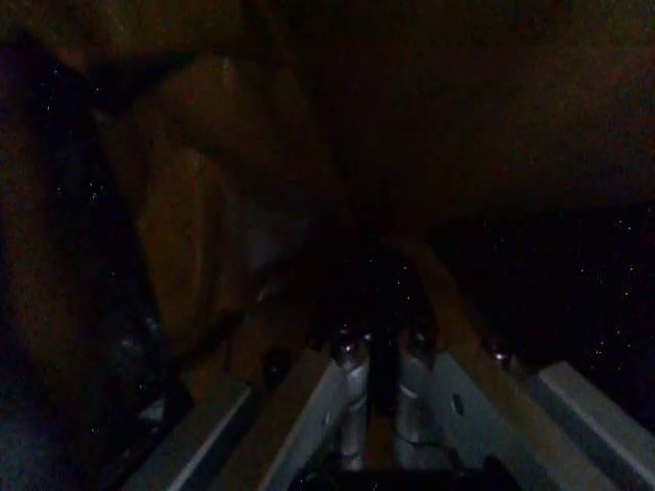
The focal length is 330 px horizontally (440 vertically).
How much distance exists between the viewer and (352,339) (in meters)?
0.091

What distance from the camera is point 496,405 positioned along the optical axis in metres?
0.065
